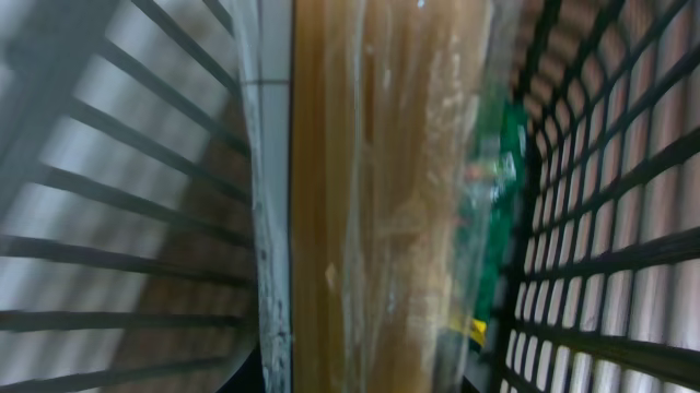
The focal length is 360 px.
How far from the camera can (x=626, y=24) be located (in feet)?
0.622

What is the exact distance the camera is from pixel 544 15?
22.7 cm

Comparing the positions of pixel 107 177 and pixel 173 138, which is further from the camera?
pixel 173 138

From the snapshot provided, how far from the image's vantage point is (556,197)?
0.779ft

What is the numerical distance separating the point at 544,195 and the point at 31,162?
31.0 centimetres

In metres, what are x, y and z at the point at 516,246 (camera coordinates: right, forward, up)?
(0.126, 0.271, -0.038)

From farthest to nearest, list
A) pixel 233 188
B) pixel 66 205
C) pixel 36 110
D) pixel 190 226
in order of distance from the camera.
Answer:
1. pixel 233 188
2. pixel 190 226
3. pixel 66 205
4. pixel 36 110

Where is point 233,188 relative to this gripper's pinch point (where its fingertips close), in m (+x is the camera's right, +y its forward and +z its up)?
(-0.102, 0.211, 0.041)

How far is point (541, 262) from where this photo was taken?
0.233 metres

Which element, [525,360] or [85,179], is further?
[525,360]

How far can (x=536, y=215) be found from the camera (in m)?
0.262

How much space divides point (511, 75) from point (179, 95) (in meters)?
0.245

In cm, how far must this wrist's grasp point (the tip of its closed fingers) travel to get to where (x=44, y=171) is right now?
18.2

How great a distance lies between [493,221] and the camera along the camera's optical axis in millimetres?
278

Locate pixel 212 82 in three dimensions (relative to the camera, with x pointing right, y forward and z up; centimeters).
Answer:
(-10.4, 26.2, 8.5)

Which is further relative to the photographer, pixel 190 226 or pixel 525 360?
pixel 190 226

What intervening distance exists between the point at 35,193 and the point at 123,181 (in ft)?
0.148

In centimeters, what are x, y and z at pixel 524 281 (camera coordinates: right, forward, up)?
(12.4, 25.5, -6.1)

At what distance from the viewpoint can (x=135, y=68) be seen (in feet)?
0.679

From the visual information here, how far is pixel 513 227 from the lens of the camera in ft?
0.900

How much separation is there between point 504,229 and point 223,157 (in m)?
0.231

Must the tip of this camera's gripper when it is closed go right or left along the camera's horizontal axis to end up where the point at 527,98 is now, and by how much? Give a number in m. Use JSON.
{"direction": "right", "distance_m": 0.140}

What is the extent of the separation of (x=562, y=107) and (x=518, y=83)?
4.2 centimetres

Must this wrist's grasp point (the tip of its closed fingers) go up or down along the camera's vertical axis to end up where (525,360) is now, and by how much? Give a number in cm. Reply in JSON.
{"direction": "down", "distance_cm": 6.9}

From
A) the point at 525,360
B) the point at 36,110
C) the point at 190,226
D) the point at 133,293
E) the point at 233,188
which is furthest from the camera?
the point at 233,188

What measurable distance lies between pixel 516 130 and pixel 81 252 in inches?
12.40

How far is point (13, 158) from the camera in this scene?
16.6 centimetres
